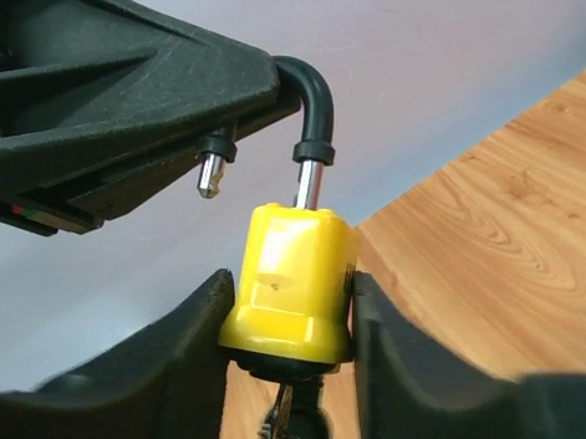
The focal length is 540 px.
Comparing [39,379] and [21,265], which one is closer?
[21,265]

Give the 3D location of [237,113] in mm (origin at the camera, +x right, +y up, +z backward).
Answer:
(-14, 27, -135)

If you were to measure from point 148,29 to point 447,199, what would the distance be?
0.522 meters

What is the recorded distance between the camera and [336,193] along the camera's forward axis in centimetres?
68.3

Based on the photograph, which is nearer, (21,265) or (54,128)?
(54,128)

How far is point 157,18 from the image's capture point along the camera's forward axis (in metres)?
0.143

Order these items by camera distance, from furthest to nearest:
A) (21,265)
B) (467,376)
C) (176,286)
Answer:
(176,286)
(21,265)
(467,376)

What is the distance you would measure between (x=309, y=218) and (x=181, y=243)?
552 mm

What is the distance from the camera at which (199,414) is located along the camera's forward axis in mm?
102

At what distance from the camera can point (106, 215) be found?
0.176m

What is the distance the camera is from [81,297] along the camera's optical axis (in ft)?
2.136

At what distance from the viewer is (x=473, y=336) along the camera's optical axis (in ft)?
1.565

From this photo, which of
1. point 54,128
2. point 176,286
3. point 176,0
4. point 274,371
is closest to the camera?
point 274,371

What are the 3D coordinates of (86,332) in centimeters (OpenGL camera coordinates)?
(-25.6, -14.1, -67.6)

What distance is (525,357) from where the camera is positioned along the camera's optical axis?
0.441 metres

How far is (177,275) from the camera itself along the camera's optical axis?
676mm

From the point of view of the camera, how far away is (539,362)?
1.420 ft

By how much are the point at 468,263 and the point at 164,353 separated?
1.618 feet

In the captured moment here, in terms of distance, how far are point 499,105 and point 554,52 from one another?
0.099 metres

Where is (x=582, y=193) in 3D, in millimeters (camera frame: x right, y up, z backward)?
(297, 27, -532)

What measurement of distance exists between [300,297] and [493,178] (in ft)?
1.783

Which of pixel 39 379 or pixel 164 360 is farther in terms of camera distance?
pixel 39 379

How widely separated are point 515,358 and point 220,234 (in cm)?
36.7
